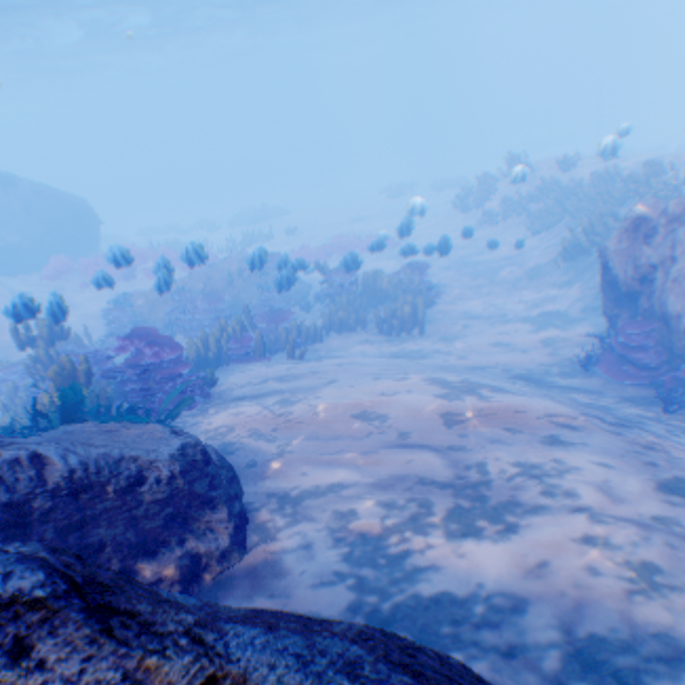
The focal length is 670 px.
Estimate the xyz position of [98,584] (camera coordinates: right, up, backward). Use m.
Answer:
(-0.70, -0.69, -1.77)

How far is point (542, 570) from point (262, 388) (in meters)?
5.75

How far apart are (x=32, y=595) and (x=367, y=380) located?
7645 mm

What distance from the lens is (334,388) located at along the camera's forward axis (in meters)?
8.88

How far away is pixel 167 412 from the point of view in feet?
31.0

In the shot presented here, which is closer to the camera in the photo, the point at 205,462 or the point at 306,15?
the point at 205,462

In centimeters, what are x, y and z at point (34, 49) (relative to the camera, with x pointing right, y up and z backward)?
(-2069, 1917, -4557)

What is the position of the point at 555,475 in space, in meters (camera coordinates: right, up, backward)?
(1.76, -1.18, -5.98)

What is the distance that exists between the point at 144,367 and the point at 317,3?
4773cm

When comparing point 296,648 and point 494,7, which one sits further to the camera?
point 494,7

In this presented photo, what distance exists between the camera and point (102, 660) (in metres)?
1.35

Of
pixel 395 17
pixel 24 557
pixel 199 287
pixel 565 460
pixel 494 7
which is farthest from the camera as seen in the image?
pixel 494 7

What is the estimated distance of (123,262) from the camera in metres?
12.4

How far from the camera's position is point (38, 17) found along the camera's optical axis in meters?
37.4

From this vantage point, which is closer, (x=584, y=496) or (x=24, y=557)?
(x=24, y=557)

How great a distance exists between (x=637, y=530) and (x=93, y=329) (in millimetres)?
18948

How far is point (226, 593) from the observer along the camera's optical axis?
4.79 m

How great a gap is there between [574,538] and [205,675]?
4.19 metres

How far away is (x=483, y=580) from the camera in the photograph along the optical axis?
465 cm

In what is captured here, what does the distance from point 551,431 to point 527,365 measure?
628cm

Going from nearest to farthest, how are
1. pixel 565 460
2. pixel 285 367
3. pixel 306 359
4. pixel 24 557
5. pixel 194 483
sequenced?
pixel 24 557 < pixel 194 483 < pixel 565 460 < pixel 285 367 < pixel 306 359

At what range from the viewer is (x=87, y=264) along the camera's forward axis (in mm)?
25412

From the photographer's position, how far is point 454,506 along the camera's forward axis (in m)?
5.59
